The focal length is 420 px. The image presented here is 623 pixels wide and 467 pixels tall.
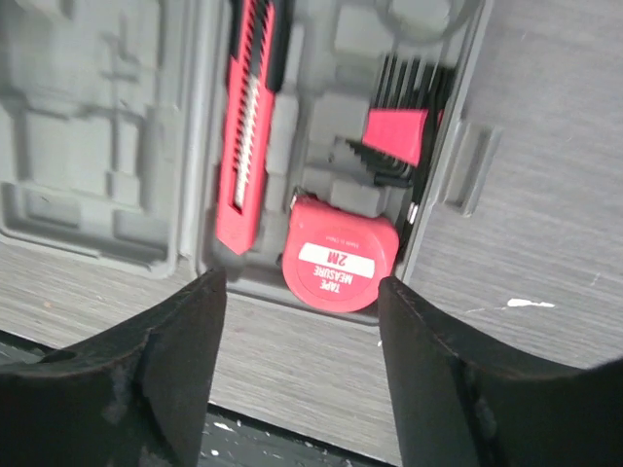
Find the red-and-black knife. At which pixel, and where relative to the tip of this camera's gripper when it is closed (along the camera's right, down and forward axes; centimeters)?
(247, 127), offset (-2.9, -7.1, 6.6)

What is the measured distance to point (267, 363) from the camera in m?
0.287

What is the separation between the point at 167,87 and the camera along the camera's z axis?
22.0 centimetres

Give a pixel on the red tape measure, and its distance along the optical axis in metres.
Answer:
(341, 255), 0.222 metres

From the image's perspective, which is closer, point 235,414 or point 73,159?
point 73,159

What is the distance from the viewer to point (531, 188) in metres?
0.222

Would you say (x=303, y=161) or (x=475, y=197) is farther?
(x=303, y=161)

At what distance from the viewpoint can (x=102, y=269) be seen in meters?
0.280

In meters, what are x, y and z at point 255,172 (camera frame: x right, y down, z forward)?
(-0.029, -0.032, 0.221)

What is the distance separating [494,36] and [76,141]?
22.6 cm

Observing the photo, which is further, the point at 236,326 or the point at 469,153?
the point at 236,326

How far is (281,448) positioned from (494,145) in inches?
10.06

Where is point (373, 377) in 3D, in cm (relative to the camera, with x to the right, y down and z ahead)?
(4.1, 9.6, 27.8)

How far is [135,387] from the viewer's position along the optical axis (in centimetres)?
7.2

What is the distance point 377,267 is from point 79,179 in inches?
6.99

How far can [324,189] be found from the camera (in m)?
0.223

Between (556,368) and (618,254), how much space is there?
20.5 cm

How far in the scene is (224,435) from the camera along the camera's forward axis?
312 mm

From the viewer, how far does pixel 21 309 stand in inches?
11.90
